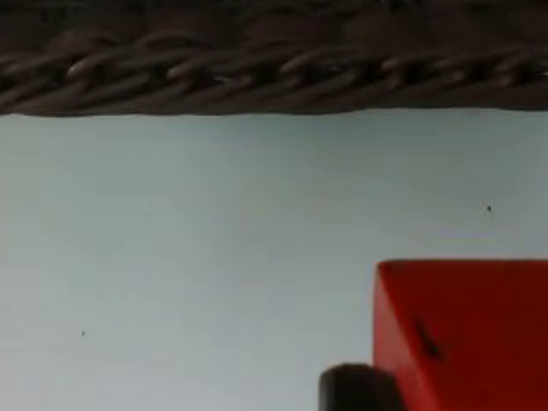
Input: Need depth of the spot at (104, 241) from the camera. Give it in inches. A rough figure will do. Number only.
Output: 12
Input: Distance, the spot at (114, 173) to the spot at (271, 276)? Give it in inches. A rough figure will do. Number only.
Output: 2
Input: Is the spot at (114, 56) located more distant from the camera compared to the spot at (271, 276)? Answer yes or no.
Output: No
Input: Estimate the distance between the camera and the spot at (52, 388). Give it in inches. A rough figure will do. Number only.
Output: 12
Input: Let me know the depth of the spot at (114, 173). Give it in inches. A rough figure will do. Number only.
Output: 12
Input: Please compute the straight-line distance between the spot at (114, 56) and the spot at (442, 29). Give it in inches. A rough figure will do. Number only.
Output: 3
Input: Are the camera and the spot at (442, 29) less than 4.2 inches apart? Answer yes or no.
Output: No
